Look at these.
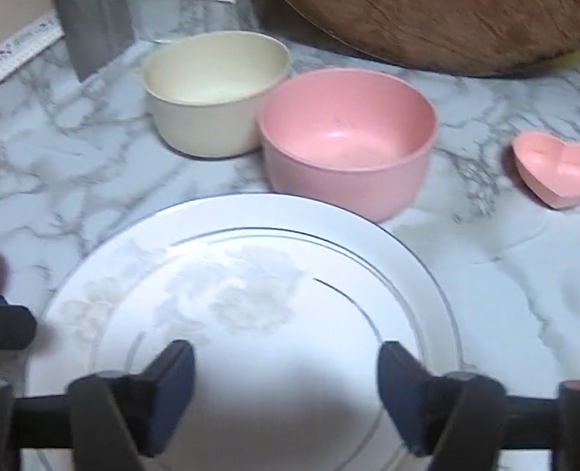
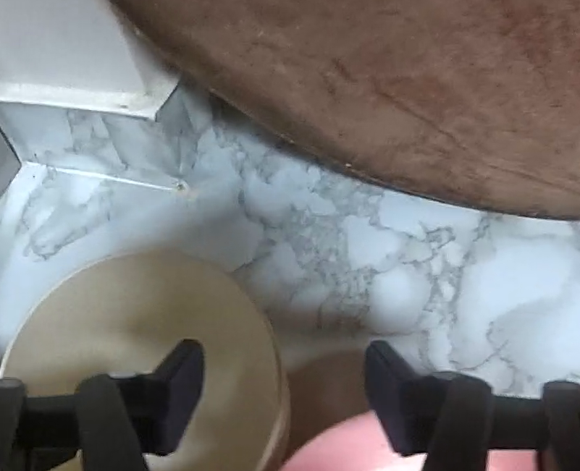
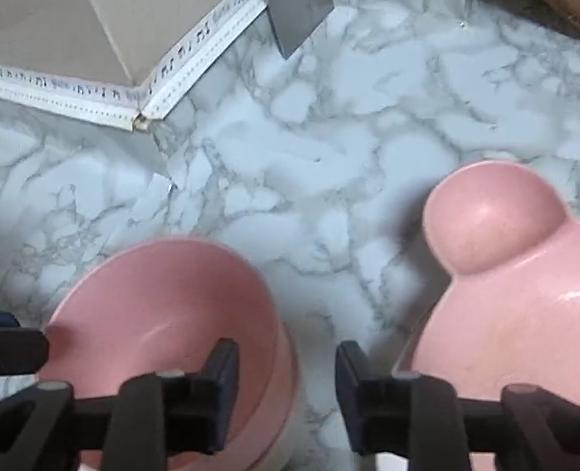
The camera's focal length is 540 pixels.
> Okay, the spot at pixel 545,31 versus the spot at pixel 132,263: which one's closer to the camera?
spot at pixel 132,263
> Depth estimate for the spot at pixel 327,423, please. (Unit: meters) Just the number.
0.269
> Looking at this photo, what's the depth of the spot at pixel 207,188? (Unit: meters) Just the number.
0.379
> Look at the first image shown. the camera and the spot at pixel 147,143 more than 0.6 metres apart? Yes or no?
No.
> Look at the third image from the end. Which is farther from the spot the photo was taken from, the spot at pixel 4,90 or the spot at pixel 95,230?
spot at pixel 4,90
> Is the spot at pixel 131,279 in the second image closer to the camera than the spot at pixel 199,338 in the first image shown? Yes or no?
Yes.
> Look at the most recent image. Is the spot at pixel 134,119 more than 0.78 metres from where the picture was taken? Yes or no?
No.
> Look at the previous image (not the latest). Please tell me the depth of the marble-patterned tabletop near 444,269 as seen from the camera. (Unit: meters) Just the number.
0.249
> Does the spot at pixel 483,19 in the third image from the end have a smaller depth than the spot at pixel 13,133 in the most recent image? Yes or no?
Yes.
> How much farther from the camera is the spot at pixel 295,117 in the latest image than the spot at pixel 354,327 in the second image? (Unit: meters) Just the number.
0.166
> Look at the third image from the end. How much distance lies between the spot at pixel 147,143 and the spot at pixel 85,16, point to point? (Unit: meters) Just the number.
0.178
